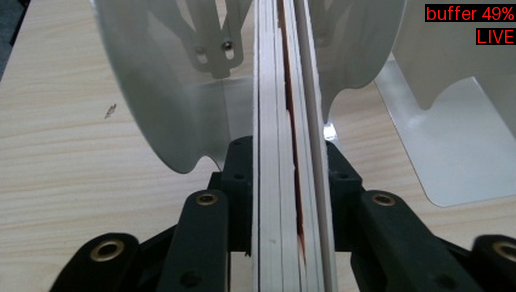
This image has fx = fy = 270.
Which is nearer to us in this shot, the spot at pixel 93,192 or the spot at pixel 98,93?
The spot at pixel 93,192.
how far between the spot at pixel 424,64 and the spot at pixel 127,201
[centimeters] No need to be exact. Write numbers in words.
Twenty-four centimetres.
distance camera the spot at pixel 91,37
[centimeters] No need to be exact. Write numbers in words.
Twenty-seven centimetres.
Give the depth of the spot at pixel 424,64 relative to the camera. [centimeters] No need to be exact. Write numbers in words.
Nineteen centimetres.
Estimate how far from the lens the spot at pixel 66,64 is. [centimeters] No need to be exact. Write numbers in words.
Twenty-six centimetres.
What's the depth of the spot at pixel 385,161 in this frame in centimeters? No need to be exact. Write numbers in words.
Twenty centimetres.
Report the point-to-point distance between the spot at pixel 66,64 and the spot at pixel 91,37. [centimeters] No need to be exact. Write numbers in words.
Four centimetres.
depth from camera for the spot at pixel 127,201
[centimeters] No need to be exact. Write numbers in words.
Twenty centimetres.
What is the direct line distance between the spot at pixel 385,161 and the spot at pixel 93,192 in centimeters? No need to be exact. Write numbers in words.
Twenty-three centimetres.
